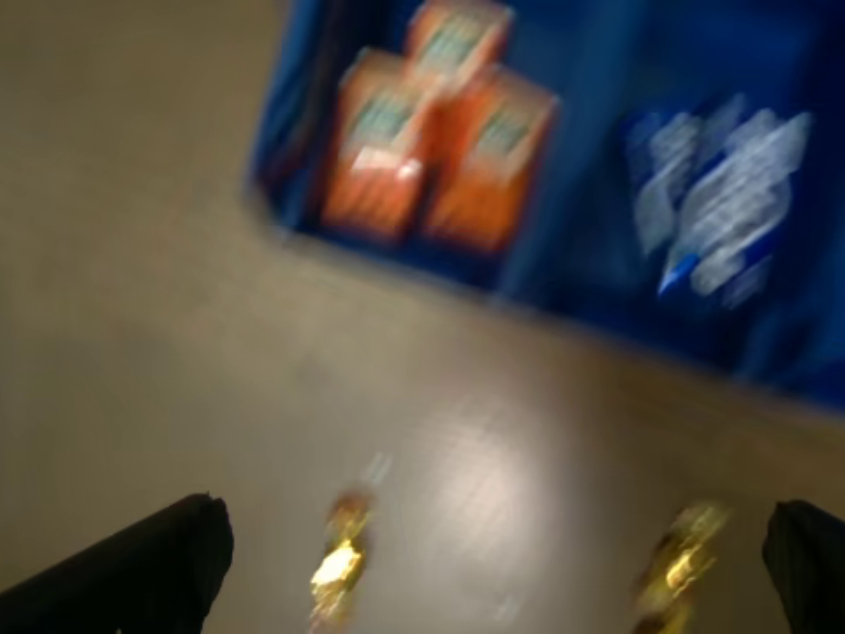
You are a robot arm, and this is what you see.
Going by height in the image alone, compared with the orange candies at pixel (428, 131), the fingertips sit lower.
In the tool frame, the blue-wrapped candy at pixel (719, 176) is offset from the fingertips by 7.9cm to the right, 1.9cm up and 14.7cm forward.
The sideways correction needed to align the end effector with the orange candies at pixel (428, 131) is 3.3cm to the left.
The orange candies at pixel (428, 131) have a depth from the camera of 22.9cm.
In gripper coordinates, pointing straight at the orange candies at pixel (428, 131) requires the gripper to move up.
